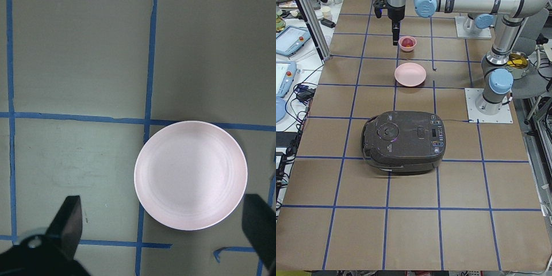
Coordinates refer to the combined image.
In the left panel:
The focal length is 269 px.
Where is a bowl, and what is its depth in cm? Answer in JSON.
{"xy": [190, 174], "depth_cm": 49.2}
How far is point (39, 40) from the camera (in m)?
0.454
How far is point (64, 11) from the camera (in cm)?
44.6
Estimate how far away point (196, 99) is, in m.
0.473
